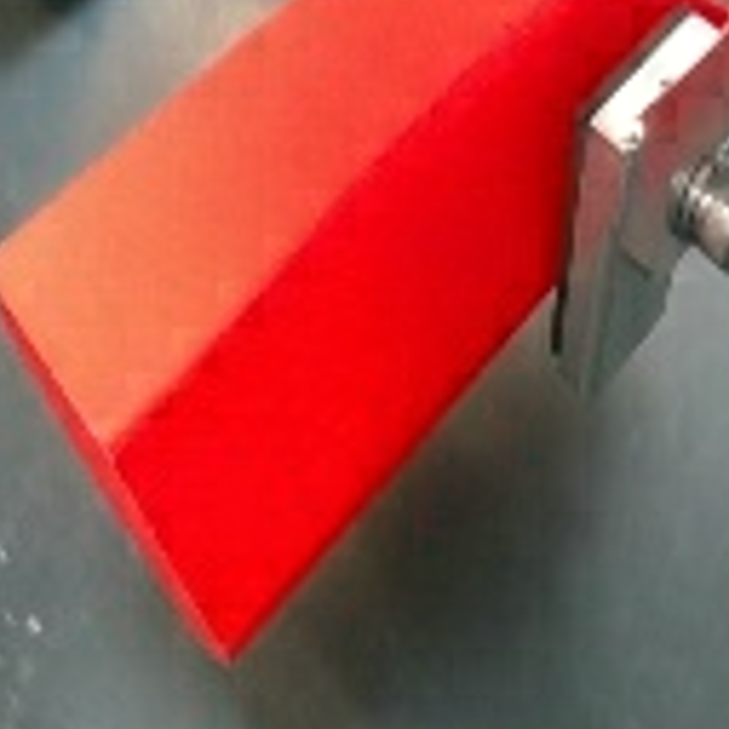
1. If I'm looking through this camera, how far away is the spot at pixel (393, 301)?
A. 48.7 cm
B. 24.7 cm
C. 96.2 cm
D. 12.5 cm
D
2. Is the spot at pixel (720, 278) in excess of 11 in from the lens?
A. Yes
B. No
B
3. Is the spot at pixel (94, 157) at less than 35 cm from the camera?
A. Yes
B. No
A
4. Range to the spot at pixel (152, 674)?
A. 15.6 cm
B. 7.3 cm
A
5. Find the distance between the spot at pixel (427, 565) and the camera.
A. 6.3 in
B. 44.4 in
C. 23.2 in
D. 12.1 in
A
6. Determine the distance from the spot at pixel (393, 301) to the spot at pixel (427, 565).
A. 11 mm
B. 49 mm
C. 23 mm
B
